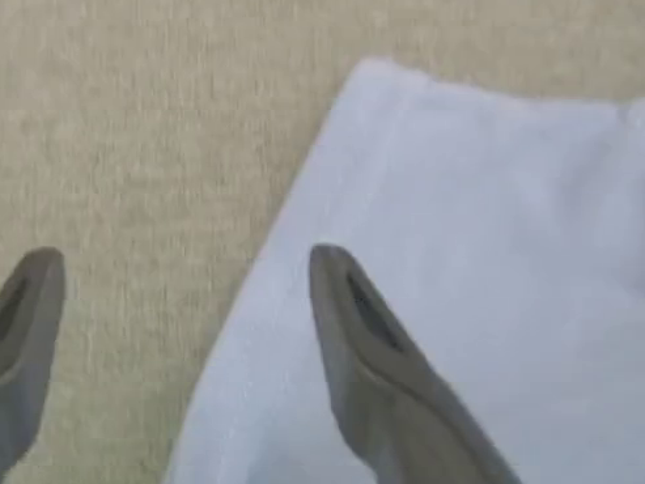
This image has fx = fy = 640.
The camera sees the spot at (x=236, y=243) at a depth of 166 mm.
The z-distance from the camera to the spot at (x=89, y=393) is 150 mm.
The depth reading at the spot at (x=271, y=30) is 193 mm.
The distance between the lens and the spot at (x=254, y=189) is 172 mm.
